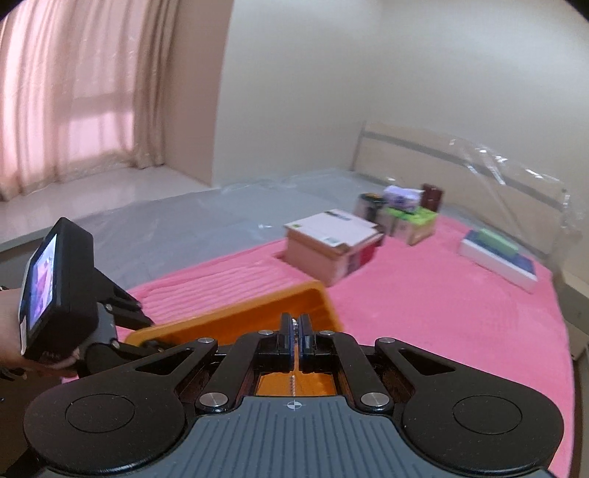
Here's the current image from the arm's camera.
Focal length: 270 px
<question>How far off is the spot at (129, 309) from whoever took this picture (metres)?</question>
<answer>About 0.24 m</answer>
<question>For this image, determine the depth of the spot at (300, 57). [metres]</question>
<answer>About 1.21 m</answer>
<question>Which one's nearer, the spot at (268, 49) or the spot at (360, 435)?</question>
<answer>The spot at (360, 435)</answer>
